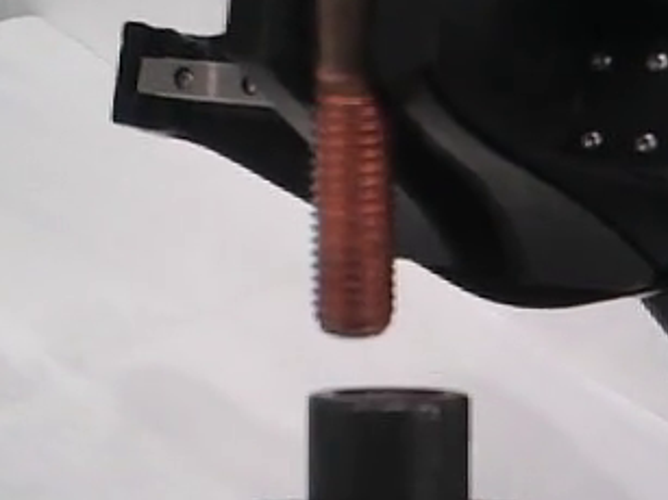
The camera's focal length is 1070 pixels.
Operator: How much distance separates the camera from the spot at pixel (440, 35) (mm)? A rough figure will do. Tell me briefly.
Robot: The camera is 127mm from the spot at pixel (440, 35).
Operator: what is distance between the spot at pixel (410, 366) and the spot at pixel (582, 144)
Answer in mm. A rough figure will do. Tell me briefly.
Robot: Approximately 453mm.
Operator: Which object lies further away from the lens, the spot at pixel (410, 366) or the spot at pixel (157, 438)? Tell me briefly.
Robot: the spot at pixel (410, 366)
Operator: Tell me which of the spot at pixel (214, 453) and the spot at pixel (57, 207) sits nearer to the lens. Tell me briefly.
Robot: It looks like the spot at pixel (214, 453) is nearer.
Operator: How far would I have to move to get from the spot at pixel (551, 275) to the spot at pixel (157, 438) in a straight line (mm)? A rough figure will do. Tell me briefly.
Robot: approx 282mm
